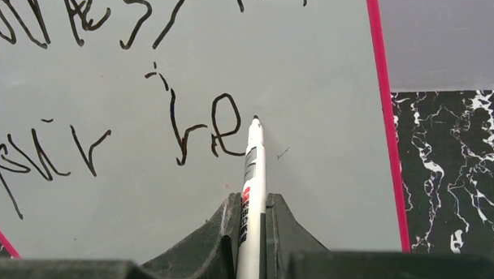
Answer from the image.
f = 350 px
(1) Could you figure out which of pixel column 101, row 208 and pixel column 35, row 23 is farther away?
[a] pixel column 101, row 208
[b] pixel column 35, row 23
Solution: a
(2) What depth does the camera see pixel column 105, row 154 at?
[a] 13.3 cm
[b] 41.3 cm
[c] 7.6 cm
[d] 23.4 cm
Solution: d
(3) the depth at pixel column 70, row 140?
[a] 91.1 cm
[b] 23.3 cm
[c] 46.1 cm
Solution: b
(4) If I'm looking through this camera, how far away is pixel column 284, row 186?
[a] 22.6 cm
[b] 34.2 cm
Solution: a
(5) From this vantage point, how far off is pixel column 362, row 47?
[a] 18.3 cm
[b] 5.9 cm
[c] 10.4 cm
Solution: a
